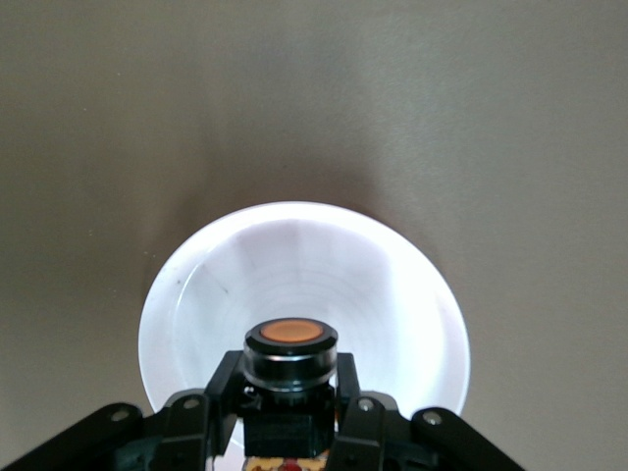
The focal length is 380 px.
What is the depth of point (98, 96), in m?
0.209
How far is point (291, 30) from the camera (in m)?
0.195
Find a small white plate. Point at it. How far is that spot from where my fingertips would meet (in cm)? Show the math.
Where the fingertips would meet: at (291, 375), depth ≈ 16.4 cm
Small white plate: at (273, 260), depth ≈ 21.4 cm
Forward = object depth - fingertip depth = 21.4 - 16.4 = 5.0 cm
Right of the fingertips ≈ -1.3 cm
Down from the fingertips ≈ -4.7 cm
Distance = √(forward² + right² + down²) = √(5.0² + (-1.3)² + (-4.7)²) = 7.0 cm
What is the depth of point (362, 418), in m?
0.110
